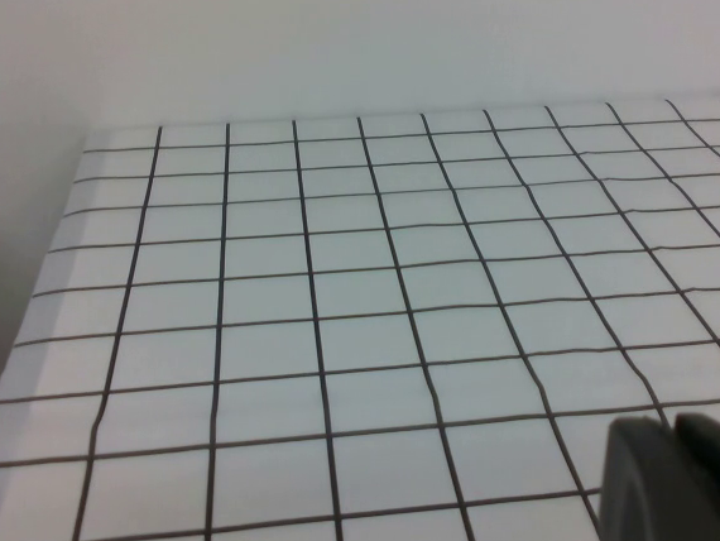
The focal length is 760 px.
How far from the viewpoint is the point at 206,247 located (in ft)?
1.47

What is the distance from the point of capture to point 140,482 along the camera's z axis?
1.020 feet

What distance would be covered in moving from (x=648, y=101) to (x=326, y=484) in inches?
18.03

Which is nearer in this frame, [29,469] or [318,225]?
[29,469]

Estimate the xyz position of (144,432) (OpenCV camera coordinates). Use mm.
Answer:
(-93, 71, 332)

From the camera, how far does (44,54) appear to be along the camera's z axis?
0.53m

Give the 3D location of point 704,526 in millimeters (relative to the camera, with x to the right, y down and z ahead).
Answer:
(35, 26, 79)

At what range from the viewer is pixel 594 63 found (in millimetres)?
598

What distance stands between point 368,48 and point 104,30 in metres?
0.18

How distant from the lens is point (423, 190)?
0.51 metres

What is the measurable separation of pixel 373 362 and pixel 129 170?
24.9cm

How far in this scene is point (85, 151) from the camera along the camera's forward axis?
0.54 metres

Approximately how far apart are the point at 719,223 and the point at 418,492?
0.939 feet

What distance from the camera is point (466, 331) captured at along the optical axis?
389 mm

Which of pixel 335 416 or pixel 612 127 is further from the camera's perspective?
pixel 612 127

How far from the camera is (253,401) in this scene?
1.146ft

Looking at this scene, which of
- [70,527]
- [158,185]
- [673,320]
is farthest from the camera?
[158,185]

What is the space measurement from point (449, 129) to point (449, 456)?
31.7 centimetres

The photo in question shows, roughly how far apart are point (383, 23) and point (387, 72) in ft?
0.12

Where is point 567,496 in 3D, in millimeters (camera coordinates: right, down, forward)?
(84, 91, 310)

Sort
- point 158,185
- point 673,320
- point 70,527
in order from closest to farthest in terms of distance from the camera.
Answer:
1. point 70,527
2. point 673,320
3. point 158,185

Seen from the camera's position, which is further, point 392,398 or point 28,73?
point 28,73

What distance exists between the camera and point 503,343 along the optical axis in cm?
38.2
